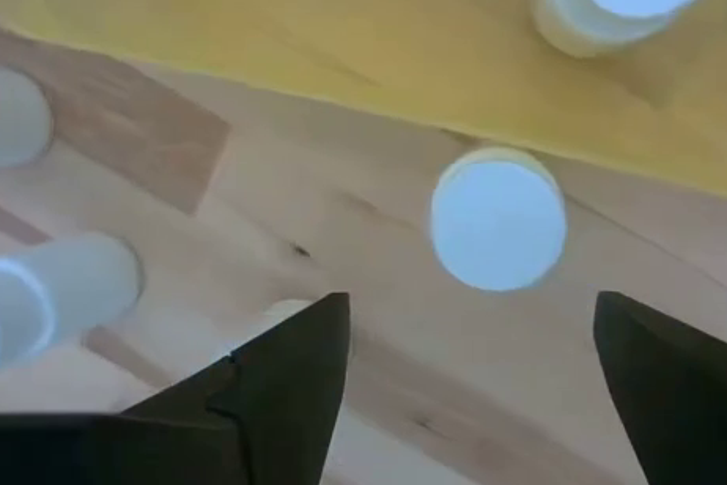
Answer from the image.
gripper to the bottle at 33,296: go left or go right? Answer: left
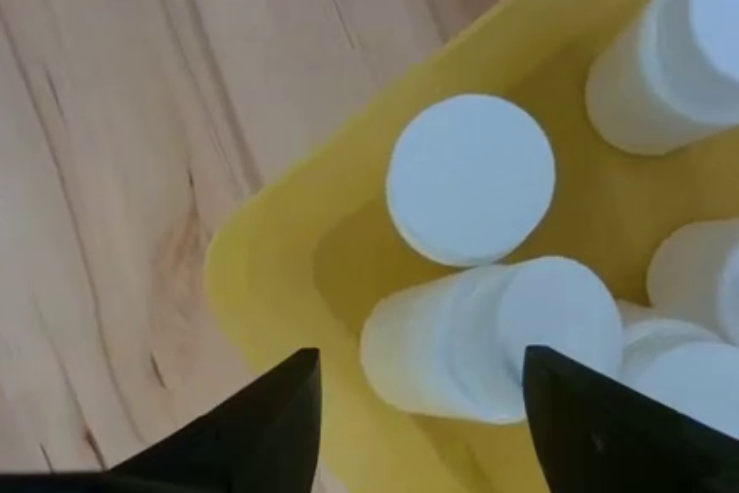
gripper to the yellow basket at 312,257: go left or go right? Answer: left
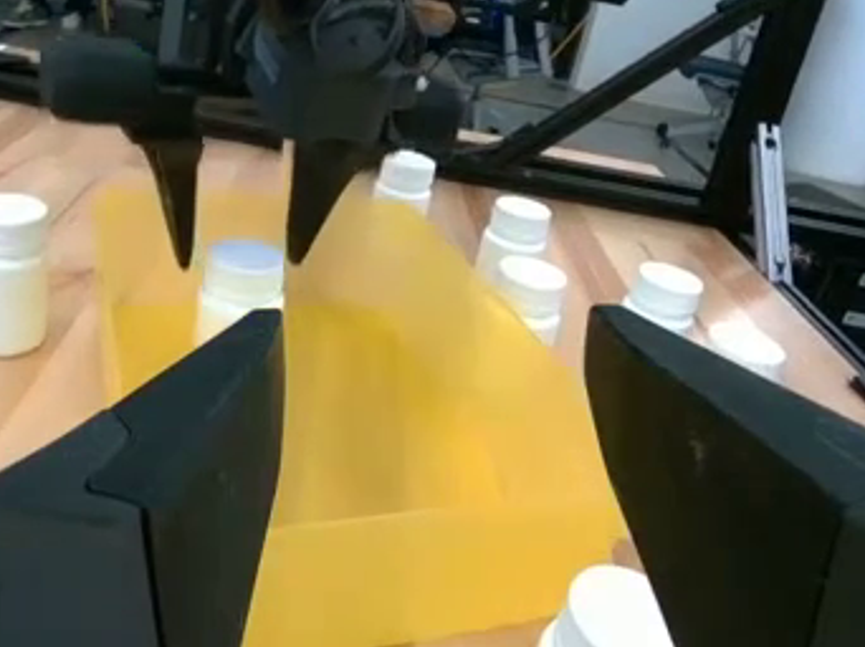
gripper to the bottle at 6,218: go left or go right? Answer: left
